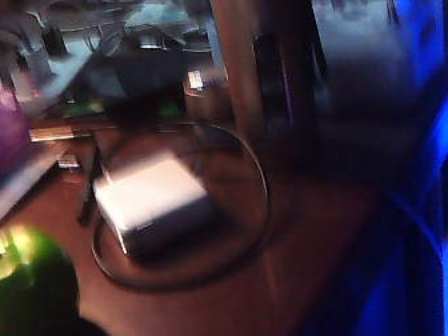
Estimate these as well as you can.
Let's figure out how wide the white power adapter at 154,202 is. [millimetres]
83 millimetres
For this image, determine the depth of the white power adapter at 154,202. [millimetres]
490 millimetres
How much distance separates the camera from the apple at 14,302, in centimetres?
36.8 centimetres
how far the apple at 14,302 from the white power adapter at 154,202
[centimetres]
15.4 centimetres
